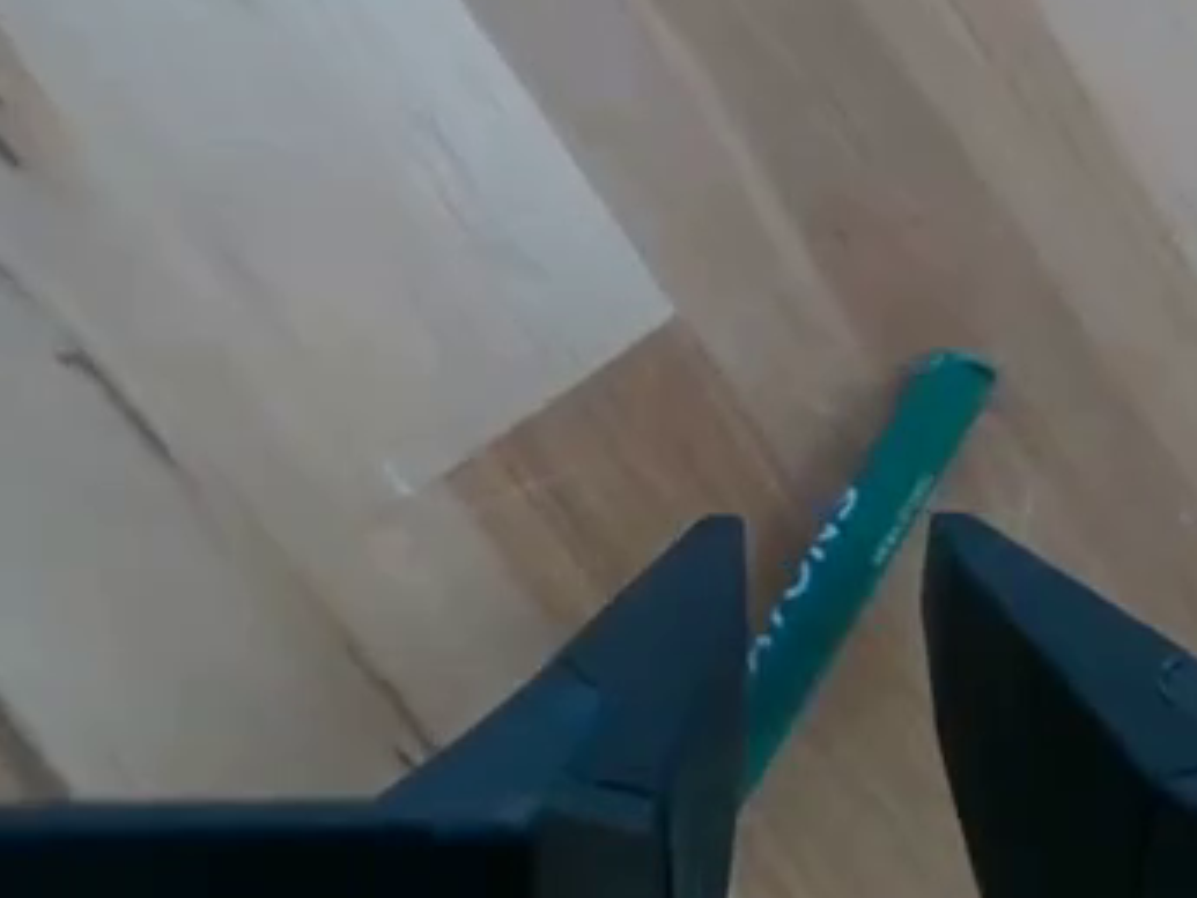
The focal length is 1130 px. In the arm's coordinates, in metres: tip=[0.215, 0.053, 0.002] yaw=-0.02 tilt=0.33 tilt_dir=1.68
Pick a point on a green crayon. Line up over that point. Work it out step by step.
Green crayon: pixel (855, 559)
Going straight down, the gripper lands at: (826, 525)
Error right in the picture ≈ 0.003 m
Error up in the picture ≈ -0.004 m
Picture right, in the arm's axes = (cos(yaw), sin(yaw)) = (cos(-0.02), sin(-0.02)) = (1.000, -0.020)
Picture up, in the arm's axes = (-sin(yaw), cos(yaw)) = (0.020, 1.000)
Move = error right · picture right + error up · picture up = 0.003 · (1.000, -0.020) + (-0.004) · (0.020, 1.000) = (0.003, -0.004) m
New position = tip + move = (0.215, 0.053) + (0.003, -0.004) = (0.218, 0.049) m
Length of the move = √(0.003² + (-0.004)²) = 0.005 m
Lined up before the move (within 0.02 m)? 0.005 < 0.02, so yes
